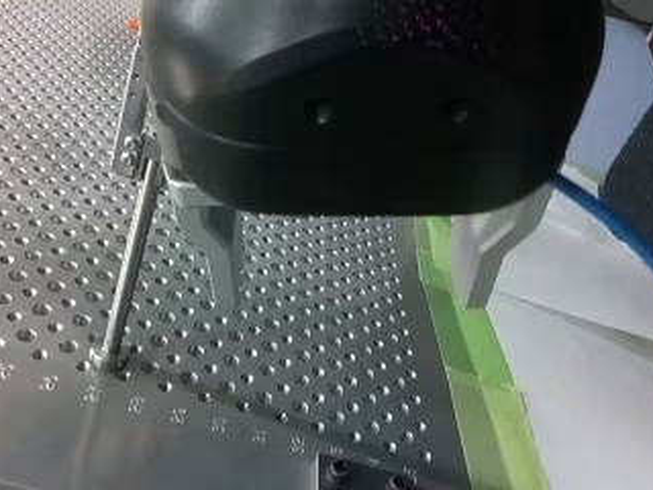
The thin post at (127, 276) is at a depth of 27.2 cm.
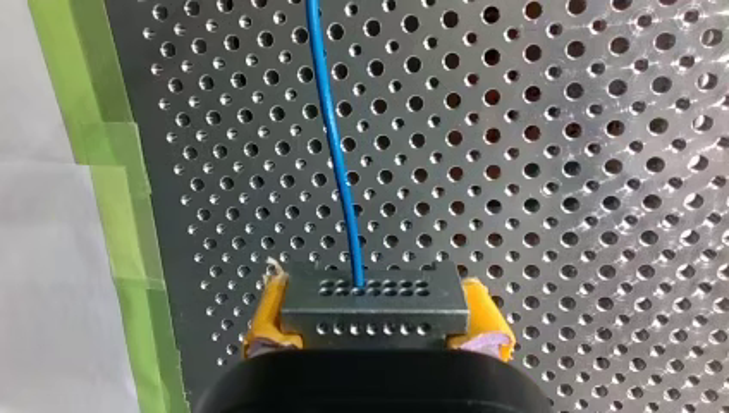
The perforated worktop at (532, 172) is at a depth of 28.5 cm.
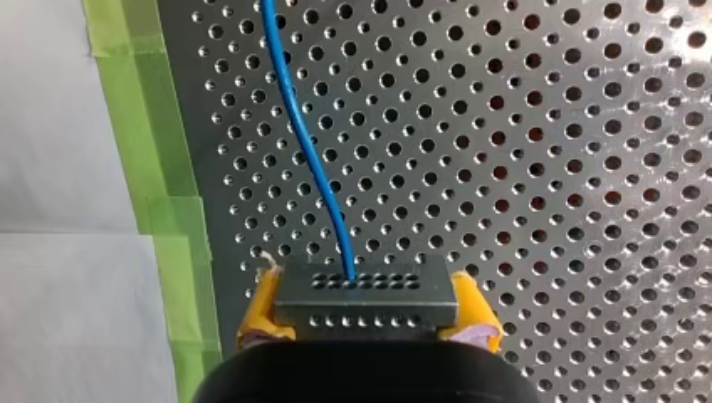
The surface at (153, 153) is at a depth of 33.6 cm.
